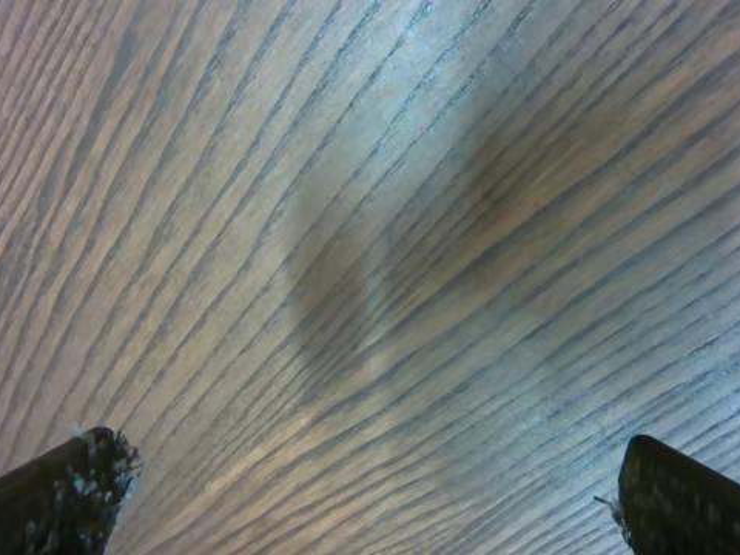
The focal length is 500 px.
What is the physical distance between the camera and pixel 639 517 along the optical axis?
88 mm

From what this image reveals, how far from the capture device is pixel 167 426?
0.651 ft

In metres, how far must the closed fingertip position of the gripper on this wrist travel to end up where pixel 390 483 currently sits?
0.09

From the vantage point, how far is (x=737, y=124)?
11.8cm

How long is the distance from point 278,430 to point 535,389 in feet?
0.31

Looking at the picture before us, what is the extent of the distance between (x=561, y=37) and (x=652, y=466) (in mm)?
100

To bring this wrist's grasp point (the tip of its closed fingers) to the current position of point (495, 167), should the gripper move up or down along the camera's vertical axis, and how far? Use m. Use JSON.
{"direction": "up", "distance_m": 0.065}

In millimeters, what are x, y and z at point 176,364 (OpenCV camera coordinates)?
(-72, 32, 187)

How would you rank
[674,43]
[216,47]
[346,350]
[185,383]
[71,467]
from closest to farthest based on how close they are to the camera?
1. [71,467]
2. [674,43]
3. [216,47]
4. [346,350]
5. [185,383]

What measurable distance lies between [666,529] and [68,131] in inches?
7.66

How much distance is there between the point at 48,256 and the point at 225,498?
116 millimetres

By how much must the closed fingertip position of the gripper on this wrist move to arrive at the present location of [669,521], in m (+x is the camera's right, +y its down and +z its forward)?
(0.047, 0.005, -0.016)

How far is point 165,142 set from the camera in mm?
159

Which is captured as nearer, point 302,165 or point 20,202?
point 302,165

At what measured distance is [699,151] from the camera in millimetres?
122

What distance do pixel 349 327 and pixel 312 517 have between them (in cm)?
8.4

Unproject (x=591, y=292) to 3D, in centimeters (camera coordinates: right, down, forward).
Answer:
(6.3, 0.4, 14.0)

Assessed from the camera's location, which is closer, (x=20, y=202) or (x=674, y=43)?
(x=674, y=43)

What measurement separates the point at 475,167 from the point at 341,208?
1.63 inches

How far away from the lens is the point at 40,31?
0.16 metres

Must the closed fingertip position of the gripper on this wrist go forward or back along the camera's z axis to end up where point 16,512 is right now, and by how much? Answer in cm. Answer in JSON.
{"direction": "back", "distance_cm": 2.8}

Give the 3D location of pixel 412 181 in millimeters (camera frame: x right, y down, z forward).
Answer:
(12, -28, 143)

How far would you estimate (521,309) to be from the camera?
14.7 cm

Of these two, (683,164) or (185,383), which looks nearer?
(683,164)

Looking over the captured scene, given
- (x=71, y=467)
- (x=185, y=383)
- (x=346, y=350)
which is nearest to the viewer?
(x=71, y=467)

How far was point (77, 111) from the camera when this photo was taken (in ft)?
0.54

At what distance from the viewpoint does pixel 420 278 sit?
15.2 centimetres
